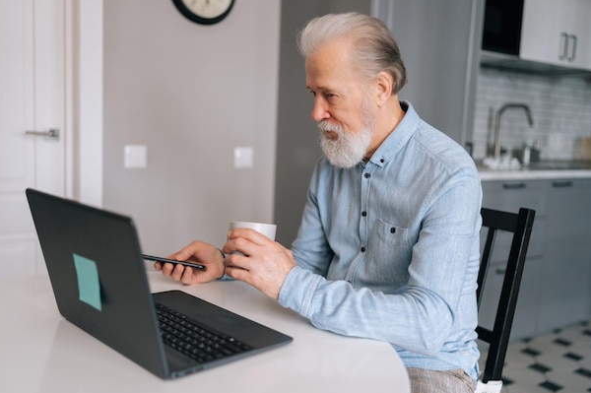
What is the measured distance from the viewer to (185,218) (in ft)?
9.71

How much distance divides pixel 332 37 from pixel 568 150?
147 inches

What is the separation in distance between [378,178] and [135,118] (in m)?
1.61

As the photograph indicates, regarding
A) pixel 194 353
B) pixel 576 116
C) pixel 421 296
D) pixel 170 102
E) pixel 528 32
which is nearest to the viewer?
pixel 194 353

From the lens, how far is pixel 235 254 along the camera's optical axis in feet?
3.74

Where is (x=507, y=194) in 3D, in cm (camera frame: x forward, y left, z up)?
(309, -109, 1)

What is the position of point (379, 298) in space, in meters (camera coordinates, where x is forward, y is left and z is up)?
(1.11, -0.16, -0.19)

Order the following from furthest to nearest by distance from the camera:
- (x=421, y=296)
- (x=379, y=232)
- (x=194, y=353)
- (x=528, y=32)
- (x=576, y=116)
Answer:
(x=576, y=116)
(x=528, y=32)
(x=379, y=232)
(x=421, y=296)
(x=194, y=353)

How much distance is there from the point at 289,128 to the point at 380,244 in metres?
1.79

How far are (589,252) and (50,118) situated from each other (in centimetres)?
314

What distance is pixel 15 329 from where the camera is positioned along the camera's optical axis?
41.2 inches

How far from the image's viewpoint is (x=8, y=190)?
2.59 meters

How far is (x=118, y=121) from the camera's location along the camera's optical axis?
2.67 m

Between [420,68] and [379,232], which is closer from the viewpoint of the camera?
[379,232]

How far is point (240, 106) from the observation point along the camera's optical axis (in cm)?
308

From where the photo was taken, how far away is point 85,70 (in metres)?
2.54

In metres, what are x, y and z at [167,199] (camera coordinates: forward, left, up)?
(2.88, 0.61, -0.01)

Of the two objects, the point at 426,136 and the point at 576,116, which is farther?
the point at 576,116

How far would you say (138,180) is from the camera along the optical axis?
2.77 meters

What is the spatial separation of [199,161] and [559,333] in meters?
2.33

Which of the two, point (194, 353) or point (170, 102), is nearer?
point (194, 353)

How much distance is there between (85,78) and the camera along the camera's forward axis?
2541mm

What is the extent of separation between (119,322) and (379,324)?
1.49 feet
